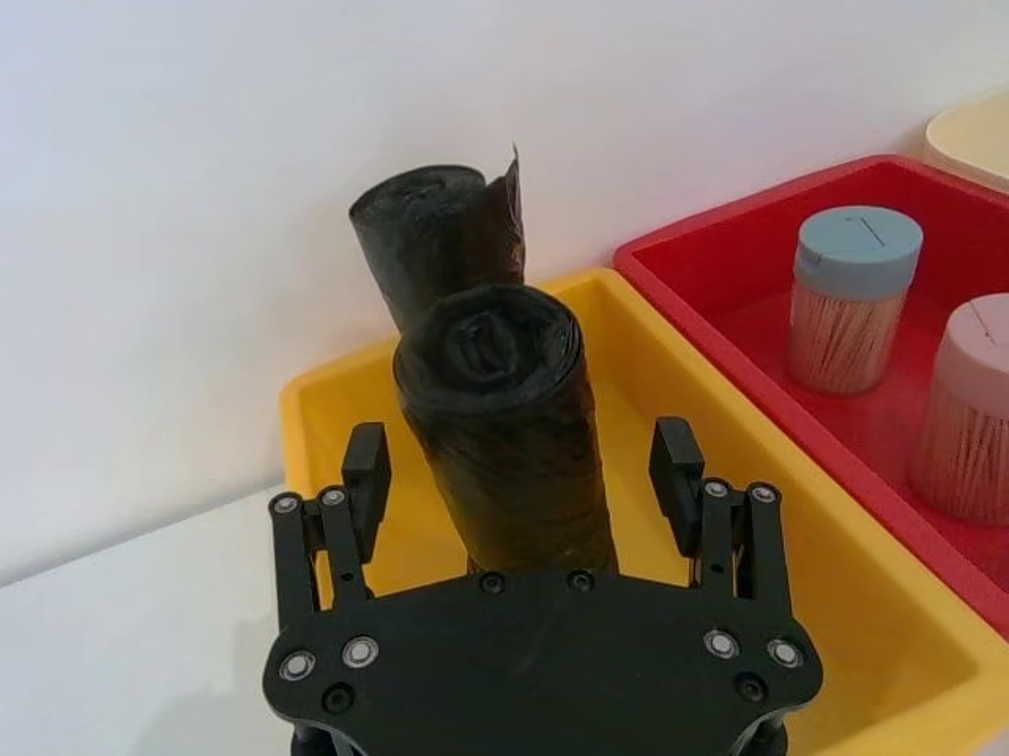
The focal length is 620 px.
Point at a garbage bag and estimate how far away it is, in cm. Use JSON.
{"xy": [439, 232], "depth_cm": 20.1}
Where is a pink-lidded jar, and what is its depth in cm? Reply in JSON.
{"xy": [962, 457], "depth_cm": 23.6}
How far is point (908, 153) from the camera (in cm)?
39.5
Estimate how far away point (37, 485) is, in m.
0.28
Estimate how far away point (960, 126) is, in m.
0.39
